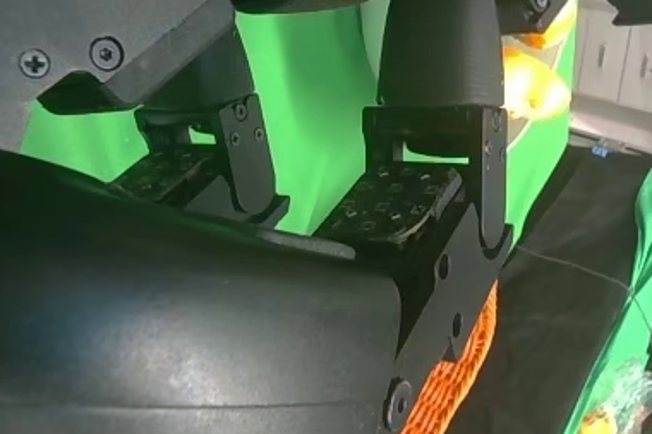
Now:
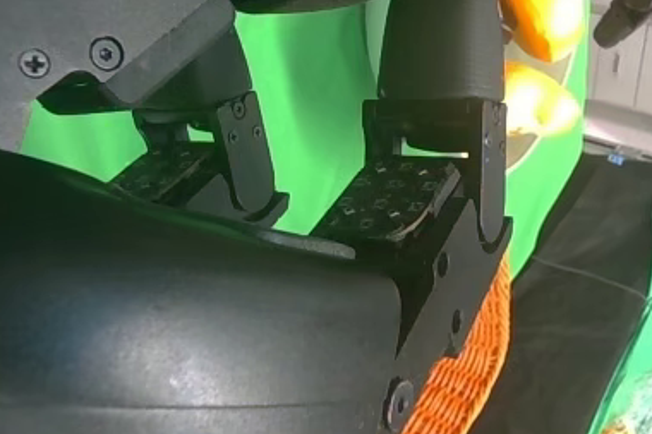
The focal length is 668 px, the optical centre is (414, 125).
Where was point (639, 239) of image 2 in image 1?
[621, 230]
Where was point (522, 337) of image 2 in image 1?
[507, 324]
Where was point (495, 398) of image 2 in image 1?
[480, 382]
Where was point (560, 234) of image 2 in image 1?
[545, 223]
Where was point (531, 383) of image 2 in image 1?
[514, 370]
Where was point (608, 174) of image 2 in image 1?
[592, 165]
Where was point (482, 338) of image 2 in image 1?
hidden
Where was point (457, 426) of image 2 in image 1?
[444, 408]
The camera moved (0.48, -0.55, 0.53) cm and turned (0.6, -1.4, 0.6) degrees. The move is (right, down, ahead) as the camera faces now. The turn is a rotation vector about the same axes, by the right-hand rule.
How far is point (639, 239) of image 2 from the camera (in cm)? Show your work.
Match in image 1: (621, 230)
Lens distortion: small
Without the rotation = (621, 230) rotated by (-0.6, 1.4, -0.6) degrees = (641, 236)
Parallax in y = 236 - 239 = -3 px, too small to triangulate
Depth by eye ~ 131.9 cm
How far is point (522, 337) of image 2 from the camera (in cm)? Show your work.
Match in image 1: (507, 324)
Lens distortion: small
Without the rotation = (507, 324) rotated by (-0.6, 1.4, -0.6) degrees = (526, 331)
Parallax in y = 331 - 337 = -6 px, too small to triangulate
Depth by eye ~ 115.0 cm
